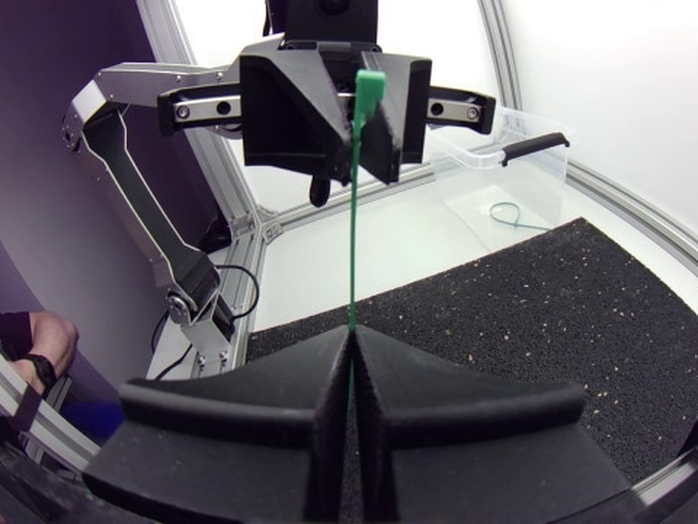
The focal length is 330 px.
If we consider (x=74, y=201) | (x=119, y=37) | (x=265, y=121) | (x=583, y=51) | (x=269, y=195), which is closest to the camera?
(x=265, y=121)

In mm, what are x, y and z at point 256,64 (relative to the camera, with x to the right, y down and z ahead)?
(-36, -75, 107)

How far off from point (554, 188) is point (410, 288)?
285 millimetres

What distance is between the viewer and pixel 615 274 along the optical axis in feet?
1.131

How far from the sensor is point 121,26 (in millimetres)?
1530

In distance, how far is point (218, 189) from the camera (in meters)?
0.715

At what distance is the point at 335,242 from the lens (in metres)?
0.680

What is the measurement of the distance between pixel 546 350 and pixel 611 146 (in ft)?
1.416

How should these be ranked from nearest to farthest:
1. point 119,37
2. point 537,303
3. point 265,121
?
1. point 265,121
2. point 537,303
3. point 119,37

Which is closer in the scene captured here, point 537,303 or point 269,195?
point 537,303

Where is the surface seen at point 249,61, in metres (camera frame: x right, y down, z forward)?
(-0.039, -0.076, 0.105)

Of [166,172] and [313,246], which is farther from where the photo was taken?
[166,172]

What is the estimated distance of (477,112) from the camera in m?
0.144

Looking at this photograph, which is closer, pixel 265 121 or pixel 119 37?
pixel 265 121

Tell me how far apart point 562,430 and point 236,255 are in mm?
708

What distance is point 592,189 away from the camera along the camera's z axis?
0.503 m

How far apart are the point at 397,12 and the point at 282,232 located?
596 mm

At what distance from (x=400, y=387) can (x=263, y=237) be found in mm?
741

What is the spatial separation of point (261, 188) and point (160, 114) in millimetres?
667

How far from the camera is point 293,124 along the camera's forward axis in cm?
12.2

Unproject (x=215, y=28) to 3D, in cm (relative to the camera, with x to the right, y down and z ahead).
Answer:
(-29.7, -50.7, 54.9)

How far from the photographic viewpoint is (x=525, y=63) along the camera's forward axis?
23.19 inches

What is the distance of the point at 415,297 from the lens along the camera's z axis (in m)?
0.457
